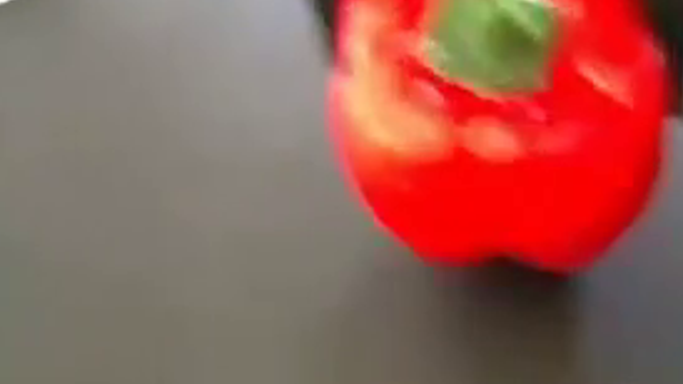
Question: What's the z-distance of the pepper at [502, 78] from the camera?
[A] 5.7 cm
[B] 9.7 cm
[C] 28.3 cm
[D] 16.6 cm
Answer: D

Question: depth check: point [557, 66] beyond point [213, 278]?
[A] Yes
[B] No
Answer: B

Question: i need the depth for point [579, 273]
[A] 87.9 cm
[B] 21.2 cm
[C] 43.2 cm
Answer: B

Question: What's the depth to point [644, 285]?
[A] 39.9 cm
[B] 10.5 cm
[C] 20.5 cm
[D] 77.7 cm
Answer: C

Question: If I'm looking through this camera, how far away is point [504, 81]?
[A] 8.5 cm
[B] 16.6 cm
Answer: B

